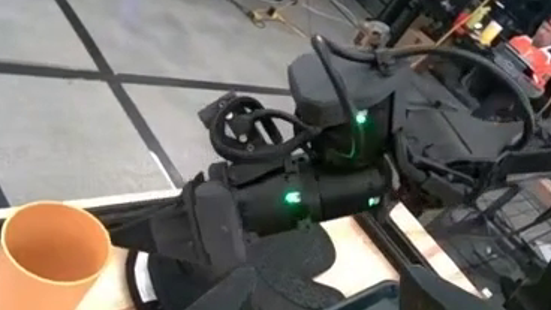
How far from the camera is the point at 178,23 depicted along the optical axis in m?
3.24

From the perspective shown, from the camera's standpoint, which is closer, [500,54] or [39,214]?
[39,214]

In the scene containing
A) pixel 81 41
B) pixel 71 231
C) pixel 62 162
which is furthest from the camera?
pixel 81 41

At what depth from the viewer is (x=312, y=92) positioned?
1.029 feet

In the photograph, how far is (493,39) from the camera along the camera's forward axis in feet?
14.93

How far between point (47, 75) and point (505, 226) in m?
2.64

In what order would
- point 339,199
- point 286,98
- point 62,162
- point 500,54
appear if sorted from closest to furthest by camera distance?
1. point 339,199
2. point 62,162
3. point 286,98
4. point 500,54

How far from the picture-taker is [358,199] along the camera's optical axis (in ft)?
1.18

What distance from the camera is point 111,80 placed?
7.680 ft

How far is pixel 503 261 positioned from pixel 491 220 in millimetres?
417

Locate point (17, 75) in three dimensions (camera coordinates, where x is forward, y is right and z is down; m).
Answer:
(1.999, -1.037, -0.315)

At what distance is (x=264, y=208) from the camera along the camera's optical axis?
0.35 metres

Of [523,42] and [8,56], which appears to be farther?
[523,42]

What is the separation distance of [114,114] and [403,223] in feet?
5.23

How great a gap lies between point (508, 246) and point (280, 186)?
2771 mm

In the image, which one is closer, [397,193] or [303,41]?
[397,193]

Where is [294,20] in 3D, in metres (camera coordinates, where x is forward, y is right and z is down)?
(4.698, 0.180, -1.251)

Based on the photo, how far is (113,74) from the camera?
239.0cm

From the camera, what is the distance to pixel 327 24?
518.4 cm

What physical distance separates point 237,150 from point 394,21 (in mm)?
5394

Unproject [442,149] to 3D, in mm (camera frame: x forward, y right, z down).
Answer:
(353, 122, -4)

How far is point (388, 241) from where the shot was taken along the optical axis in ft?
2.71

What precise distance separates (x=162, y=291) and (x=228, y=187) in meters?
0.20
